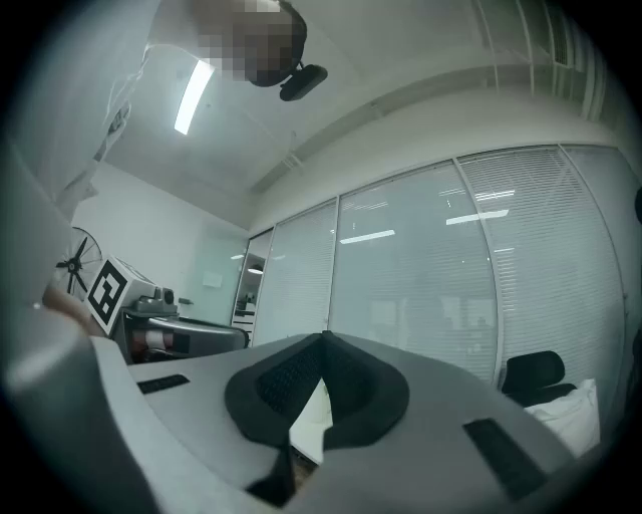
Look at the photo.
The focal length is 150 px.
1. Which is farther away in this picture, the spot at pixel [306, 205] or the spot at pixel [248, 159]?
spot at pixel [248, 159]
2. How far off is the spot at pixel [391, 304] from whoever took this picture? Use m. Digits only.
0.88
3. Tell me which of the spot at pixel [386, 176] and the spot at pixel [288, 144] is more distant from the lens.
spot at pixel [288, 144]
